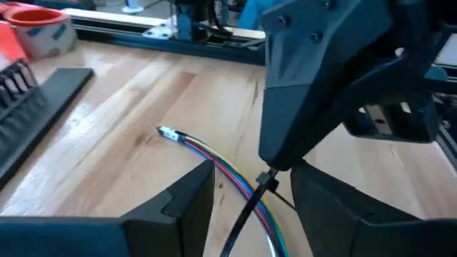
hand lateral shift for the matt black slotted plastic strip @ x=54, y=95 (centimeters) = left by 23
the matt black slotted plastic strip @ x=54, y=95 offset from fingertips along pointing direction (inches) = 7
